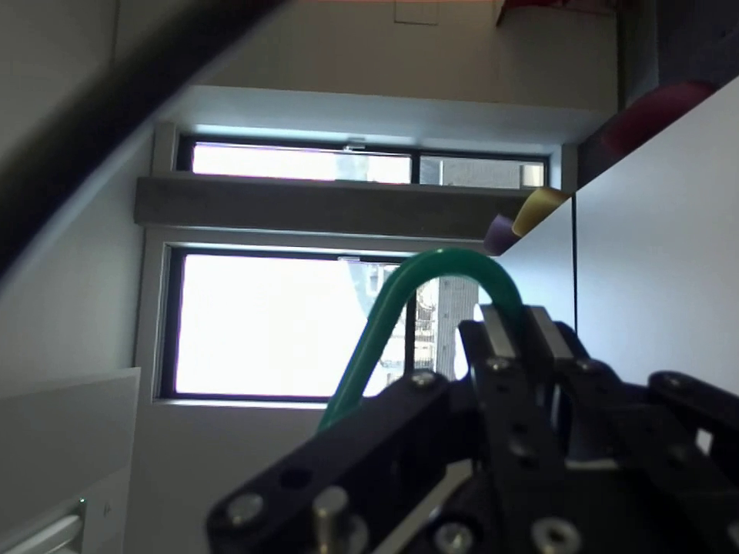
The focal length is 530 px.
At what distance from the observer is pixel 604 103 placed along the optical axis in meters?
2.988

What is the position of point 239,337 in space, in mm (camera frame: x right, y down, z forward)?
(-867, 406, 3616)

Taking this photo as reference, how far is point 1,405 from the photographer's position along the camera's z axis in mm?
1671

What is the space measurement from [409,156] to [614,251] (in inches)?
101.15

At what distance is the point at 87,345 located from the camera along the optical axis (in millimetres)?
2901

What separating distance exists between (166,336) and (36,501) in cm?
179.3

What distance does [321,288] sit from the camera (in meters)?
3.637

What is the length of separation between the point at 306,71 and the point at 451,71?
2.709 feet

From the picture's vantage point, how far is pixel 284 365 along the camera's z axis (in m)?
3.590

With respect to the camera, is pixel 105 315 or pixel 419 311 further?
pixel 419 311

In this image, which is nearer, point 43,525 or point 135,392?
point 43,525

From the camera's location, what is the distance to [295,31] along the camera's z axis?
303.1 centimetres

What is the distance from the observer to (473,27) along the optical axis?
119.07 inches

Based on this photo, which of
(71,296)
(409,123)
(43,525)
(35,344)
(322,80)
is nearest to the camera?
(43,525)

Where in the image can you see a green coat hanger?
(451, 264)

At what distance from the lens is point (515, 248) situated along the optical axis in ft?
7.788

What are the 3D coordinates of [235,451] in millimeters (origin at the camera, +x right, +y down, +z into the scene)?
(-822, 1079, 3332)

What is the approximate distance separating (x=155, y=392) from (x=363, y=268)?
155.2 centimetres
